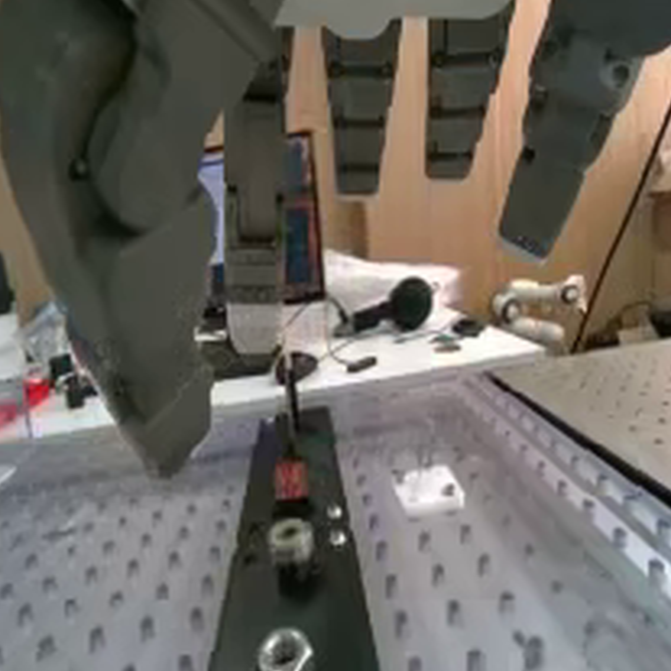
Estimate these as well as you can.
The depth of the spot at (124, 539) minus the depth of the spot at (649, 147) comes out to -104 inches.
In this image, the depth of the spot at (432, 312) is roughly 49 inches.
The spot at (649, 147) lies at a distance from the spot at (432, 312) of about 103 inches.
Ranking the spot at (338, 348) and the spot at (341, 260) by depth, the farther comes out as the spot at (341, 260).
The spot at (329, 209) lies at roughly 111 inches from the camera.
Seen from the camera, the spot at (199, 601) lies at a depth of 9 inches.
